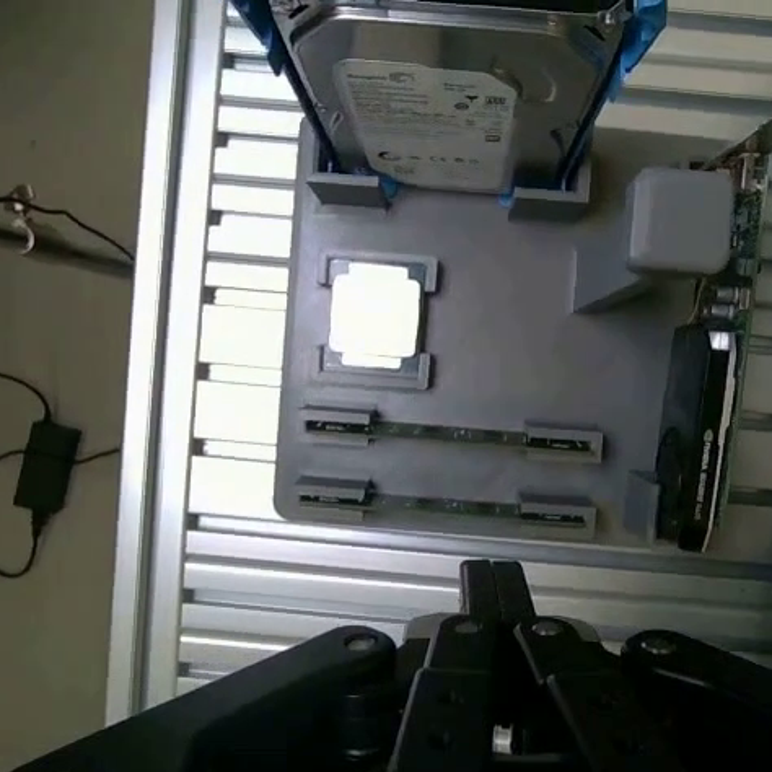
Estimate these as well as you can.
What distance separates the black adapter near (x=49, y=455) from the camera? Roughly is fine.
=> 4 feet.
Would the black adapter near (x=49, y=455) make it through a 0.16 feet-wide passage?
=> No.
